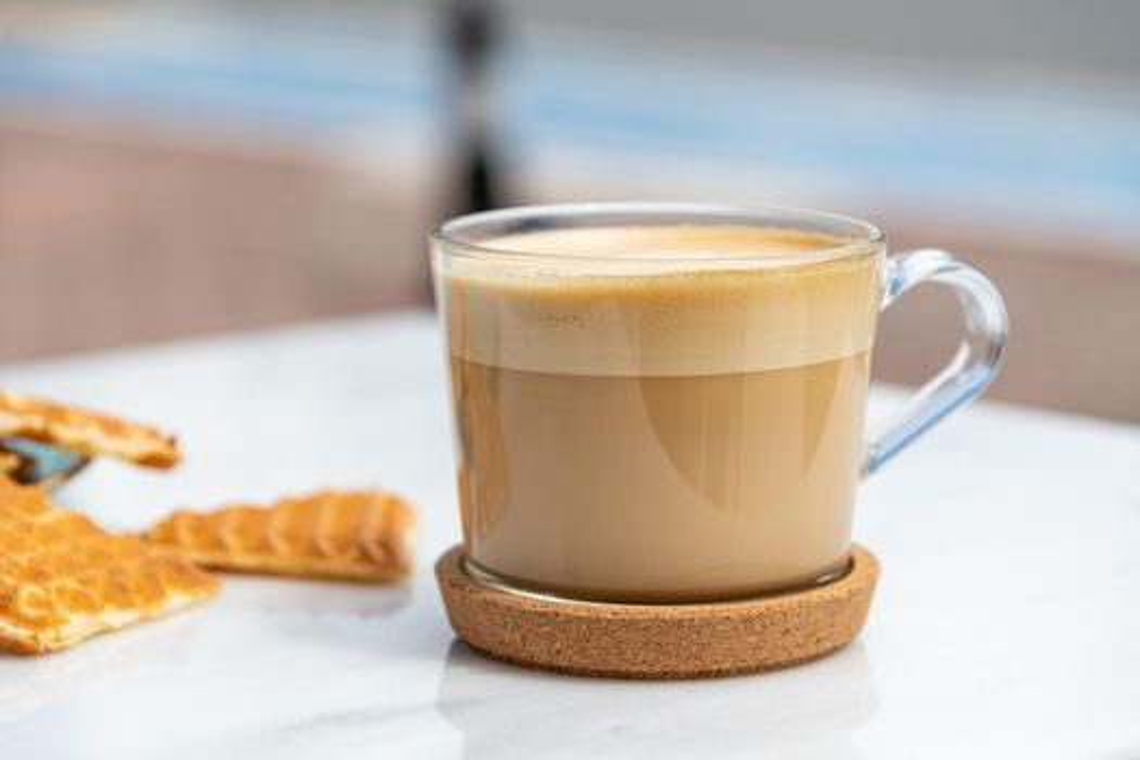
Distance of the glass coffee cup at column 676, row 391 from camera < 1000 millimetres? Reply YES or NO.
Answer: YES.
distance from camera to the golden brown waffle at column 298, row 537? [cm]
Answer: 64.8 centimetres.
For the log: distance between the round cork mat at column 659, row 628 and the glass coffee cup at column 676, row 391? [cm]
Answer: 4.6 centimetres.
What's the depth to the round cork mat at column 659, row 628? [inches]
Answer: 22.4 inches.
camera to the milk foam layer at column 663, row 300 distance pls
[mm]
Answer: 558 millimetres.
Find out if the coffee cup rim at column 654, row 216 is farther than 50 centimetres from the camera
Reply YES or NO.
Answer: YES.
